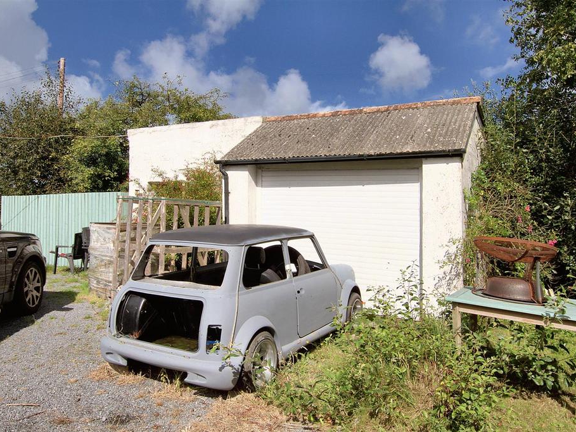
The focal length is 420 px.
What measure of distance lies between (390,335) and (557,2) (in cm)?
871

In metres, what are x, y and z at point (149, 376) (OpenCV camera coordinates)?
(-1.51, 1.76, 4.52)

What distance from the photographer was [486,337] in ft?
11.8

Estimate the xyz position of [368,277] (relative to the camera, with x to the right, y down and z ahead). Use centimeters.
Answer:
(153, 117, 793)

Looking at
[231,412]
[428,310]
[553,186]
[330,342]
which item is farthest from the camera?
[553,186]

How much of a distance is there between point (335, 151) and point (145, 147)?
590 cm

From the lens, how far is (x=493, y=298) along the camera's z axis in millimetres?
4261

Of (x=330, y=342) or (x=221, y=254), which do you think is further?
(x=221, y=254)

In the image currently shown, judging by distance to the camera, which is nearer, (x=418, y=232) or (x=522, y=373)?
(x=522, y=373)

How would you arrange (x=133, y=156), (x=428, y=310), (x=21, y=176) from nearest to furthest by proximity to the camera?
(x=428, y=310)
(x=133, y=156)
(x=21, y=176)

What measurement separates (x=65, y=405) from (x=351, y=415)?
105 inches

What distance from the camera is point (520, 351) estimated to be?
3.91m

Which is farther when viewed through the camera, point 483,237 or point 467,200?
point 467,200

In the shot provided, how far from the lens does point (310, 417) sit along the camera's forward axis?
354cm

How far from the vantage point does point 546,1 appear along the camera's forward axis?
9030 millimetres

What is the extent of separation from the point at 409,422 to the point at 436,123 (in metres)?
5.90

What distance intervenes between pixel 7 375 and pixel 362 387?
388 centimetres

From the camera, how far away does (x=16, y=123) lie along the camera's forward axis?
1943cm

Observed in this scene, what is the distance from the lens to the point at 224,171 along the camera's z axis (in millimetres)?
8953

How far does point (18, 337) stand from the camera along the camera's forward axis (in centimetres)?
580

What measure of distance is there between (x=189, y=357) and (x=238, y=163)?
216 inches

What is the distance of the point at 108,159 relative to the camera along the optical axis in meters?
16.1

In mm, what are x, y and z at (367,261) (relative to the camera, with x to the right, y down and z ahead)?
(1508, 875, 7958)
